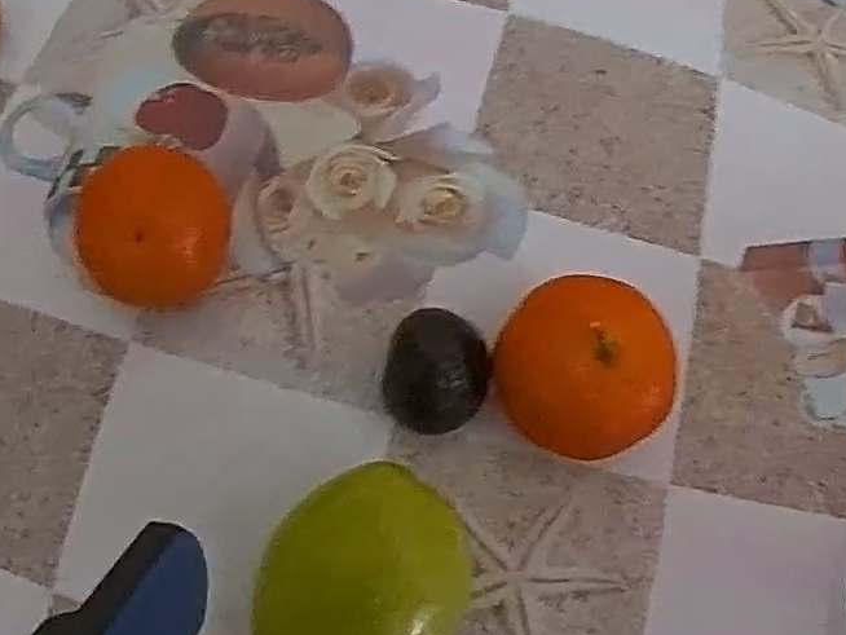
Prompt: is there a green fruit here
Response: Yes

